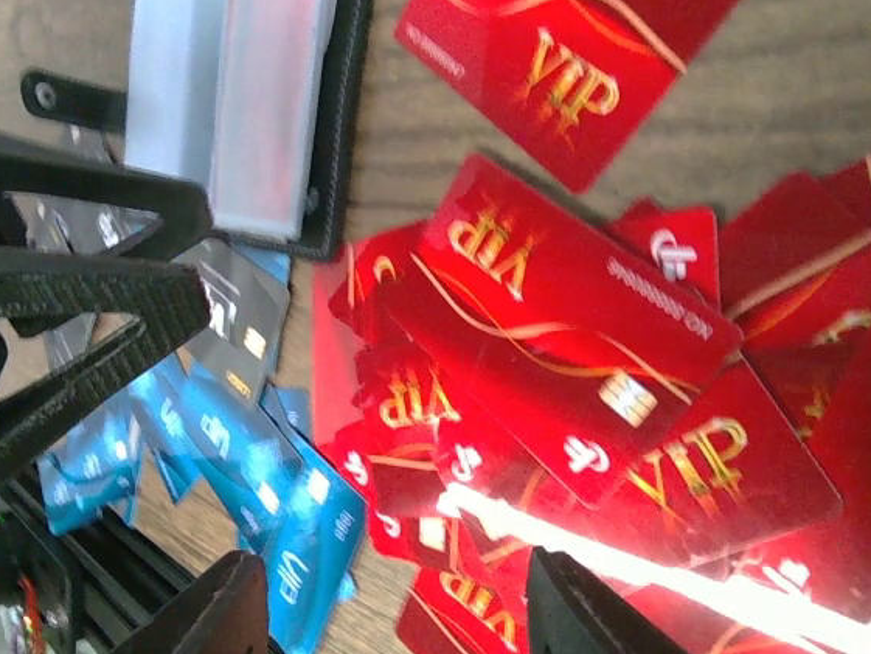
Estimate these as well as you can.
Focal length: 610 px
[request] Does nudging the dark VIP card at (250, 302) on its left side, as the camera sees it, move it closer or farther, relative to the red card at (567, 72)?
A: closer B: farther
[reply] A
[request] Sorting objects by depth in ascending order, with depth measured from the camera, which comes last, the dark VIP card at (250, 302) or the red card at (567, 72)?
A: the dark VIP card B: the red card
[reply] A
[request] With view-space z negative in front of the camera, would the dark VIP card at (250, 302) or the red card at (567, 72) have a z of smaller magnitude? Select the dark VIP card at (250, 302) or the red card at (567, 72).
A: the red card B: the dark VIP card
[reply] A
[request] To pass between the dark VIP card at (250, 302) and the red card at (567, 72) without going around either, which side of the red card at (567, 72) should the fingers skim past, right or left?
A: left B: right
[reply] A
